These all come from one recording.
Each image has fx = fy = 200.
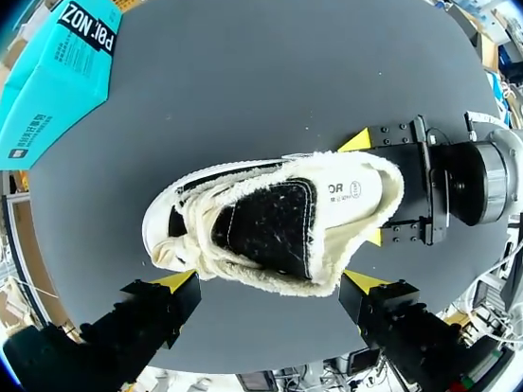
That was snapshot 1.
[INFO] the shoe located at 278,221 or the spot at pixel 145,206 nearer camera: the shoe located at 278,221
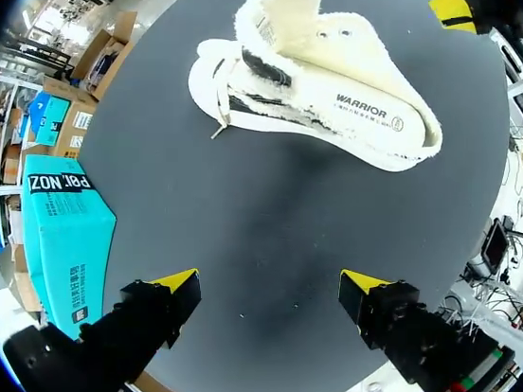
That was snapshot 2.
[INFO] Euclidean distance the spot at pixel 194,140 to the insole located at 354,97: 18 cm
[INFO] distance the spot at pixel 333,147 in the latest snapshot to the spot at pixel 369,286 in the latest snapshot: 15 cm
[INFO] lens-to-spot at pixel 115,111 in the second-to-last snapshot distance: 21 cm
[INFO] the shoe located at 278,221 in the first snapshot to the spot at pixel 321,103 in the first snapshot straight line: 16 cm
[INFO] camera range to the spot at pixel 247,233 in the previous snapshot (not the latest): 12 cm
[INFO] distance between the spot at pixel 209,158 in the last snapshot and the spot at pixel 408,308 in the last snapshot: 22 cm
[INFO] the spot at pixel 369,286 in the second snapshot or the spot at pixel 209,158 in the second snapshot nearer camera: the spot at pixel 369,286 in the second snapshot
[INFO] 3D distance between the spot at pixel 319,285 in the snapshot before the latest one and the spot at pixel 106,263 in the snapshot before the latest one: 30 cm
